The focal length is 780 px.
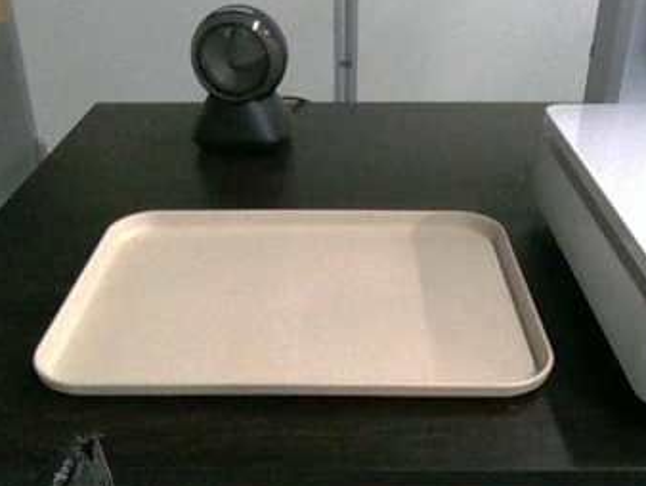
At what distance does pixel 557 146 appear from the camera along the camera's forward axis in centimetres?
55.2

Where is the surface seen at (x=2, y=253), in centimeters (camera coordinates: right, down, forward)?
(-24.2, 0.8, 58.8)

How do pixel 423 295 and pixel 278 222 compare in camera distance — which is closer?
pixel 423 295

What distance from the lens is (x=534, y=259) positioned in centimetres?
55.6

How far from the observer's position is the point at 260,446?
394mm

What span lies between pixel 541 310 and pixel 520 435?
120 mm

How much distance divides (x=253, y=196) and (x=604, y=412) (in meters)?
0.363

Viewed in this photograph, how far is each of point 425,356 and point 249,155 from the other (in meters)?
0.358

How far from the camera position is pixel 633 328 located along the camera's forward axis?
1.299ft

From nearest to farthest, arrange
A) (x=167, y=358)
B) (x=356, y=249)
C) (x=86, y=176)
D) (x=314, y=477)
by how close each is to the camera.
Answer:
1. (x=314, y=477)
2. (x=167, y=358)
3. (x=356, y=249)
4. (x=86, y=176)

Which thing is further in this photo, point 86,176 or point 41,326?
point 86,176

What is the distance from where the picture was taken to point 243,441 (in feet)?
1.307

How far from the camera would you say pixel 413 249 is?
0.570m

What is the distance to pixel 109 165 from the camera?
2.417ft

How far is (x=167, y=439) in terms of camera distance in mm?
402

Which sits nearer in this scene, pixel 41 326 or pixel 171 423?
pixel 171 423

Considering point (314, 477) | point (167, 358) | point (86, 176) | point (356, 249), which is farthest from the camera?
point (86, 176)

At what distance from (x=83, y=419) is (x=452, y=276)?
26.0cm

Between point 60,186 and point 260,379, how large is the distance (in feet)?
1.155

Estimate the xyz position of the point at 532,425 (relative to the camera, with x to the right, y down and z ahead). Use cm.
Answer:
(11.1, 9.7, 40.0)

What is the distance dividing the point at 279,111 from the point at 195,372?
0.393 meters

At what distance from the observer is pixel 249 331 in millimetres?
484

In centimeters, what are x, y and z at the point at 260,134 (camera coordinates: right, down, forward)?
(-5.9, -10.4, 75.3)
